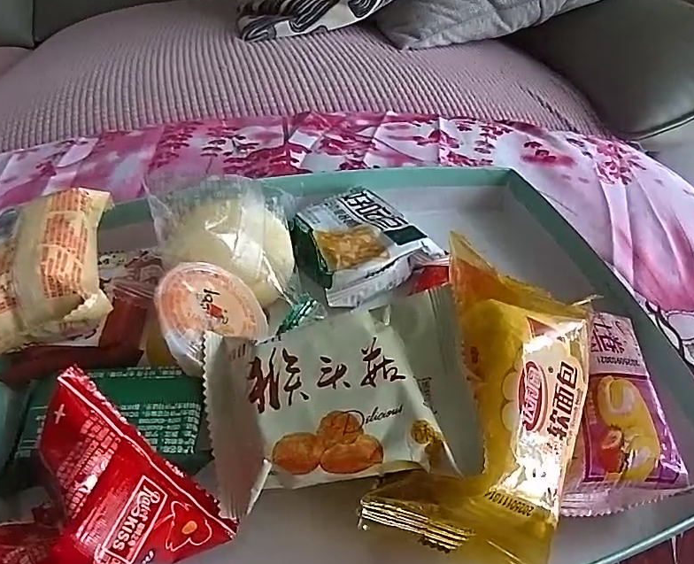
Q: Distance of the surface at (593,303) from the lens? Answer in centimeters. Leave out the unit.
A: 26.2
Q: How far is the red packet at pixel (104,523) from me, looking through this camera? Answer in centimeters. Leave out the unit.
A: 11.5
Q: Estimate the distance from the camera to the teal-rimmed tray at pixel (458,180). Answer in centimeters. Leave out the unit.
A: 32.0
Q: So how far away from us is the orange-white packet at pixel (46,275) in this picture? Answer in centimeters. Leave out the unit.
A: 17.0
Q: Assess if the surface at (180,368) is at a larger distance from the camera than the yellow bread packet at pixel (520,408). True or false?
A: true
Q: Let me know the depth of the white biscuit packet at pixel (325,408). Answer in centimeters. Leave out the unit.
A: 15.4
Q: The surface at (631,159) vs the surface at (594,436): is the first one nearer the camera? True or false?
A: false
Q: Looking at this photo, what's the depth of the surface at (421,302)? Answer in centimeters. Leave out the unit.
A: 17.8
